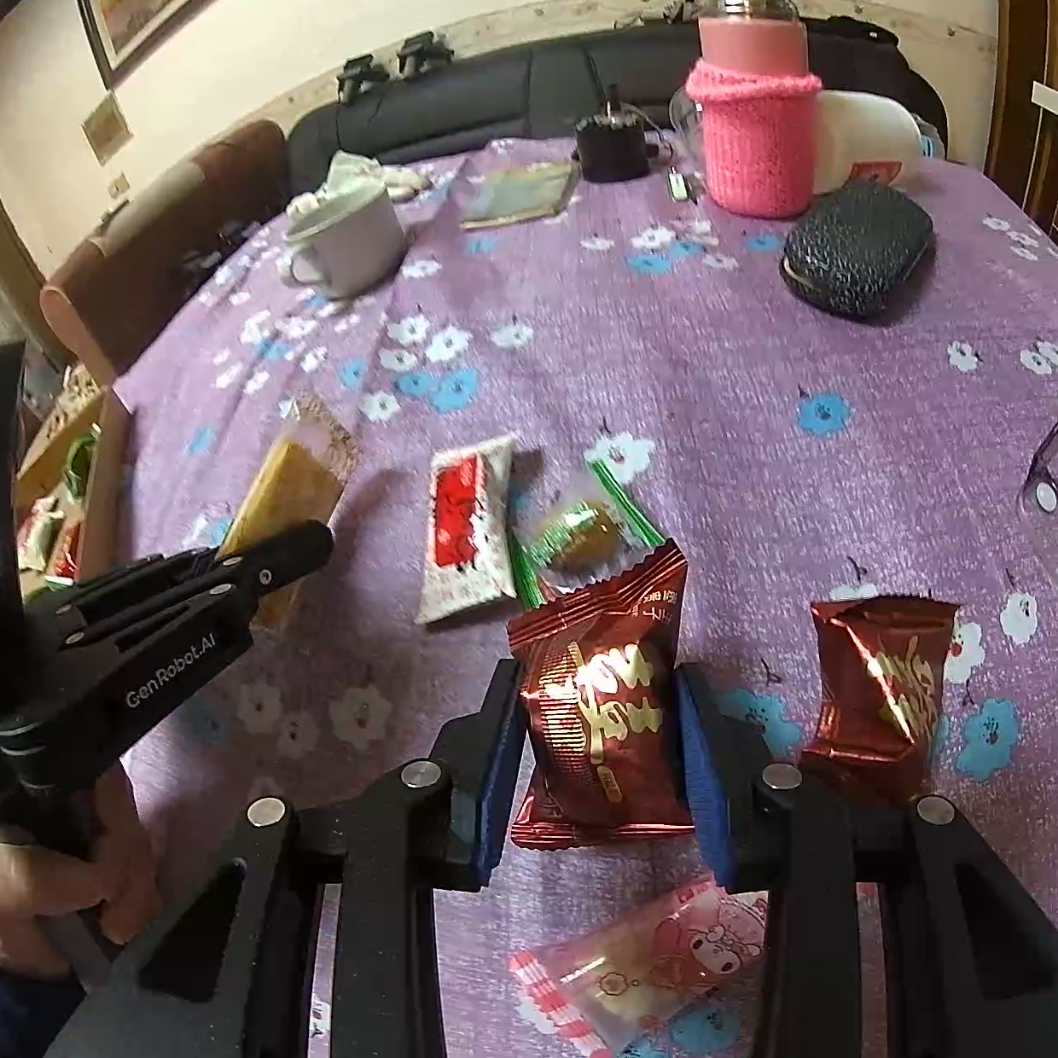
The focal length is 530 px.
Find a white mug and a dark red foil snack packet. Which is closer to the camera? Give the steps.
White mug: pixel (348, 243), depth: about 28.9 cm
Dark red foil snack packet: pixel (595, 655), depth: about 10.5 cm
Depths: 10.5 < 28.9
Closer to the camera: dark red foil snack packet
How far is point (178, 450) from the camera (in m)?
0.267
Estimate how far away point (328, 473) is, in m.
0.189
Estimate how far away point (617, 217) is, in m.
0.320
